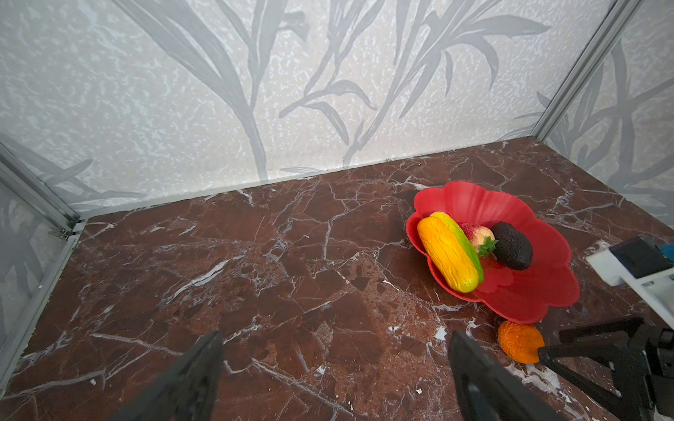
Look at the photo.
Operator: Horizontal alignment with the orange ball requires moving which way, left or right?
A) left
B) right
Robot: B
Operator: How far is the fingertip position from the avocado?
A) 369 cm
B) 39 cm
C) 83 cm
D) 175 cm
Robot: B
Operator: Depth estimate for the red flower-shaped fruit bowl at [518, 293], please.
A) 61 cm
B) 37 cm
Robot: B
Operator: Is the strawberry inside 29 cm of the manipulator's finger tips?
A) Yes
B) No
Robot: B
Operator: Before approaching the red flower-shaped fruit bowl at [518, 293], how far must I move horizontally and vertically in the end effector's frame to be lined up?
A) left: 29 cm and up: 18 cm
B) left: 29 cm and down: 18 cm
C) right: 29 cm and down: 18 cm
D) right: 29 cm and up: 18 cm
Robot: C
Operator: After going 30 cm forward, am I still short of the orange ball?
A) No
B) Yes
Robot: A
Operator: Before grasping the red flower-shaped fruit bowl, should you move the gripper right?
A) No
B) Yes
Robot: B
